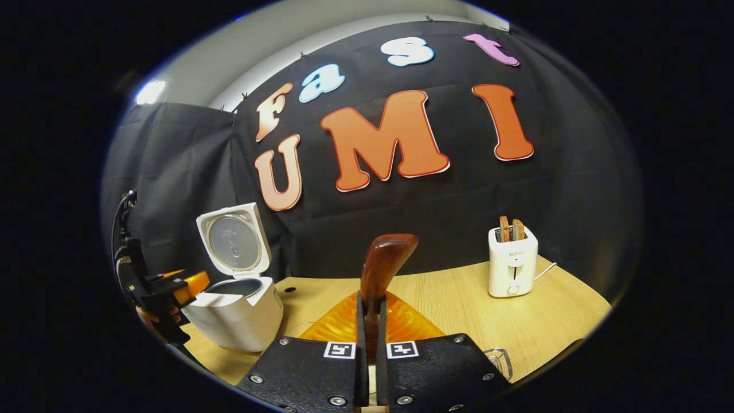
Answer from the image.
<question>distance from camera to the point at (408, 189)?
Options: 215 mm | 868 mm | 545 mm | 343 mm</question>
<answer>545 mm</answer>
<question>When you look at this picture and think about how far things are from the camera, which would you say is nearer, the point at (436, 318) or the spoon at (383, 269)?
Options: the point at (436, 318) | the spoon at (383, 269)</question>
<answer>the spoon at (383, 269)</answer>
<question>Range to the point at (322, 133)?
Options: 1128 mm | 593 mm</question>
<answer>593 mm</answer>
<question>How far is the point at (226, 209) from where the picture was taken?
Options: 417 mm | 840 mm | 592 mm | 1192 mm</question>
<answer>417 mm</answer>
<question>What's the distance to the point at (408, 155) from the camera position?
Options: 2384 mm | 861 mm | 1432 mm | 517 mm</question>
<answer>517 mm</answer>
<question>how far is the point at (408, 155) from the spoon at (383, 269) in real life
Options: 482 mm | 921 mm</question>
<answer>482 mm</answer>
